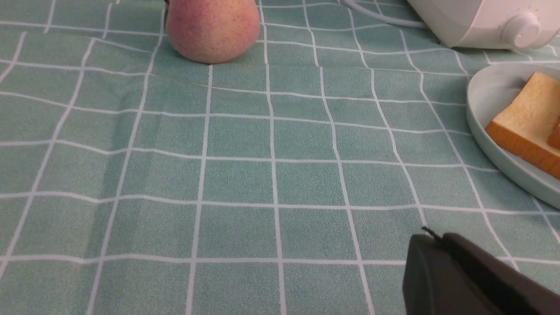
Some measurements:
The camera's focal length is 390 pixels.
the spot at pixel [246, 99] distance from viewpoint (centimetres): 30.9
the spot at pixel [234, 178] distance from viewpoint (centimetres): 25.2
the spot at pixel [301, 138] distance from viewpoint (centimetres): 29.2
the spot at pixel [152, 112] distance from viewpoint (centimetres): 27.9
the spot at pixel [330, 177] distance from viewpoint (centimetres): 27.0
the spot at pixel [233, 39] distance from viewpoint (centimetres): 31.2
